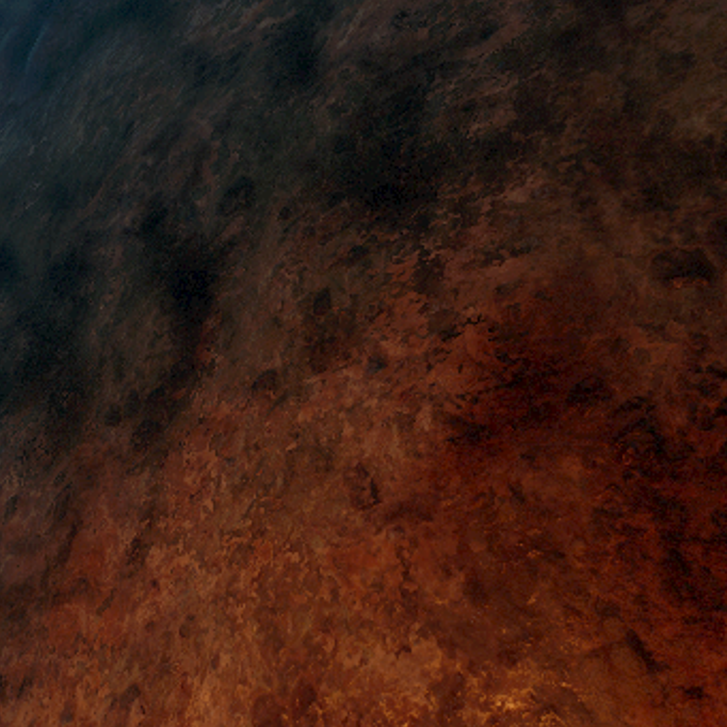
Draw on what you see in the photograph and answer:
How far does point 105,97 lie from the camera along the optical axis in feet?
21.4

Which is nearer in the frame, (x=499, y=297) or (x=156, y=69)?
(x=499, y=297)

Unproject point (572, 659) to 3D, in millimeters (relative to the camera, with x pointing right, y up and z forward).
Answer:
(585, -865, 2105)

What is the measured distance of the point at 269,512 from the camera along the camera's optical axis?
2924 mm

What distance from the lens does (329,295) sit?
3.41 metres

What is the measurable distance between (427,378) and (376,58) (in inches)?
93.5

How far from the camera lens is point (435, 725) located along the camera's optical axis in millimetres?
2212

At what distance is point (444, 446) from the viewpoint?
265 cm

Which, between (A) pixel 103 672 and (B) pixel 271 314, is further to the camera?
(B) pixel 271 314

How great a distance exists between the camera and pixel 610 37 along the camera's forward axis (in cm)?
324

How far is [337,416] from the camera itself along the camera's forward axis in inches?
117

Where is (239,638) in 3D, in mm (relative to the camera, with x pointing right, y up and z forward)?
(-514, -1117, 2708)

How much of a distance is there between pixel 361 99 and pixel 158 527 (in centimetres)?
274

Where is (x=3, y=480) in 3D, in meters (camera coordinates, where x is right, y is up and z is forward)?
(-2.44, -0.80, 4.26)

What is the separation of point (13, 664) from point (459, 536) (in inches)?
99.5

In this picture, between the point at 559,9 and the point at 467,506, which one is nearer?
the point at 467,506

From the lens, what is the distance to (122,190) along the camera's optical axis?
517cm

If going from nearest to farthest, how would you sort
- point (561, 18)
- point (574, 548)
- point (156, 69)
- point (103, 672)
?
point (574, 548)
point (103, 672)
point (561, 18)
point (156, 69)

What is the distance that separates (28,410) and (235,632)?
108 inches

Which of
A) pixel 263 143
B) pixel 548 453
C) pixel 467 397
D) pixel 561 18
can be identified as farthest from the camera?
pixel 263 143

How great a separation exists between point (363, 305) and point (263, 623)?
147cm

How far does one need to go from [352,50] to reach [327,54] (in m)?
0.29

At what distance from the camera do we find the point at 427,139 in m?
3.65
